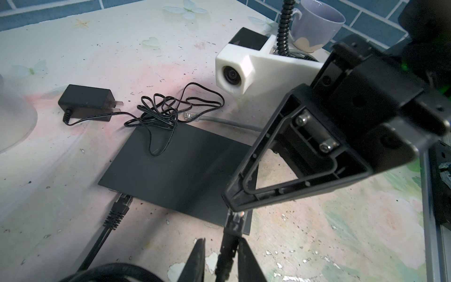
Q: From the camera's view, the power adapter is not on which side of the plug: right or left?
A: right
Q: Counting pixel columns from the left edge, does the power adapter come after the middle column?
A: no
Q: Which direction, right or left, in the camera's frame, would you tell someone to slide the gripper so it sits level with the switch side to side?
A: left
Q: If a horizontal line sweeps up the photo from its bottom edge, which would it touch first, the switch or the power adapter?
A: the switch
